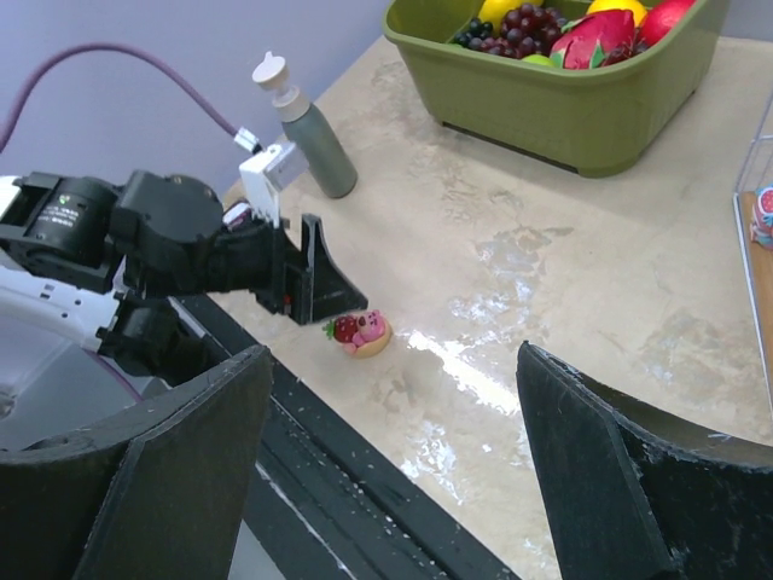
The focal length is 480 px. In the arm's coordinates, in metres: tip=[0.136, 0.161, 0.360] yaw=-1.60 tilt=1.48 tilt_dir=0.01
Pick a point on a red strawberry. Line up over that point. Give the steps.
Red strawberry: at (342, 329)
Going straight down, the gripper lands at: (533, 523)
Offset right in the image: about -0.177 m
Offset up in the image: about 0.206 m
Image right, in the arm's axes = (cos(yaw), sin(yaw)) = (cos(-1.60), sin(-1.60)) = (-0.029, -1.000)
Image up, in the arm's axes = (-sin(yaw), cos(yaw)) = (1.000, -0.029)
Move = offset right * image right + offset up * image up = -0.177 * (-0.029, -1.000) + 0.206 * (1.000, -0.029) = (0.211, 0.171) m
Goal = tip + move = (0.136, 0.161) + (0.211, 0.171) = (0.347, 0.332) m
Distance to move = sqrt(0.211^2 + 0.171^2) = 0.272 m
Lined up already (within 0.02 m)? 0.272 >= 0.02, so no
